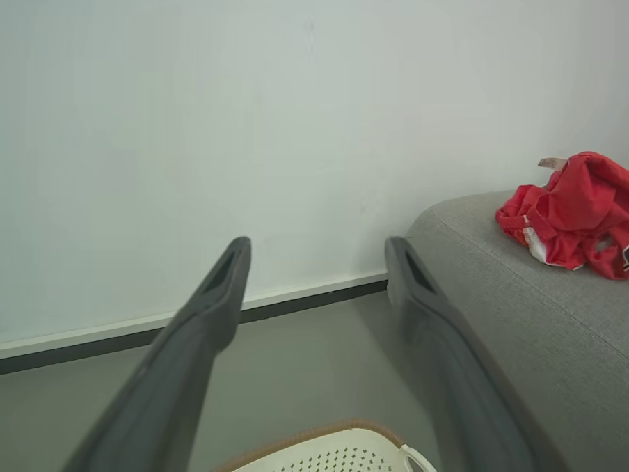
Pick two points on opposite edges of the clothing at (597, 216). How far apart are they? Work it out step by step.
Physical size ≈ 14.0 cm
Opposite edges: (571, 269), (623, 168)
Size in pixels = √((623 − 571)² + (269 − 168)²) = 114 px
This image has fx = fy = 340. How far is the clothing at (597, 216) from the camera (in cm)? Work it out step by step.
Depth = focal length × physical size ÷ size in pixels = 340 × 14.0 ÷ 114 = 41.8 cm
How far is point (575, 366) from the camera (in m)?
0.393
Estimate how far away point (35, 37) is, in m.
0.388
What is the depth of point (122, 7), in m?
0.408
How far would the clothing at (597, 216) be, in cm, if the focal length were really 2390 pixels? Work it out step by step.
Depth = focal length × physical size ÷ size in pixels = 2390 × 14.0 ÷ 114 = 293.5 cm
